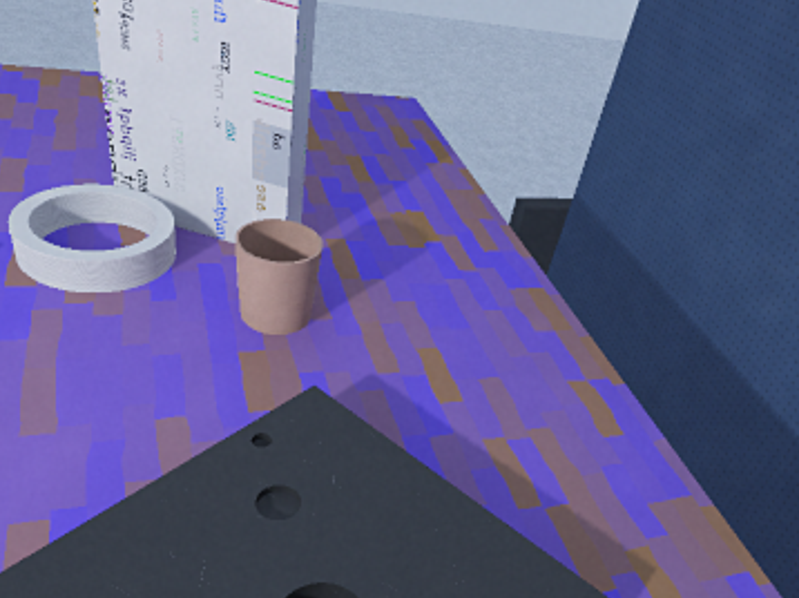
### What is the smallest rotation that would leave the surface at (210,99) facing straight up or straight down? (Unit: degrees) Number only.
90

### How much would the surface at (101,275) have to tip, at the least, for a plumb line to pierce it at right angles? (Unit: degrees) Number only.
90

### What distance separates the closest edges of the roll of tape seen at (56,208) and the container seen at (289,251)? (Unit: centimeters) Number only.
5.8

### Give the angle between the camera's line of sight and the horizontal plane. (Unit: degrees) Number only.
34

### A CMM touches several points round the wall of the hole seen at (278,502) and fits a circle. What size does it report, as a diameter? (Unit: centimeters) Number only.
2.1

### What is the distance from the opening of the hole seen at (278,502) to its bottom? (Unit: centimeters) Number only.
0.5

